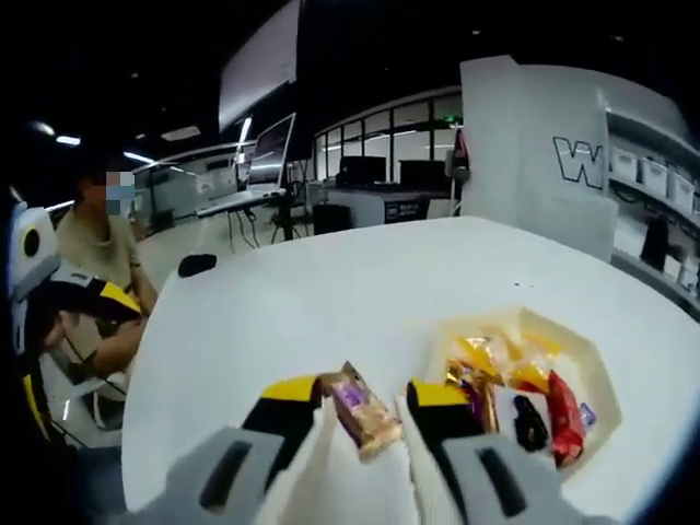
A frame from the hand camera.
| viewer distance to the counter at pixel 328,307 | 30.3 centimeters |
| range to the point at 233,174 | 484.9 centimeters |
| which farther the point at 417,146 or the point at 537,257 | the point at 417,146 |
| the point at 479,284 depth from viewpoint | 36.0 centimeters |
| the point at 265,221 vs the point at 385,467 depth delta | 385.0 centimeters |
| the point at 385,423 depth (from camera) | 13.9 centimeters |
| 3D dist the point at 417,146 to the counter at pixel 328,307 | 377.9 centimeters |
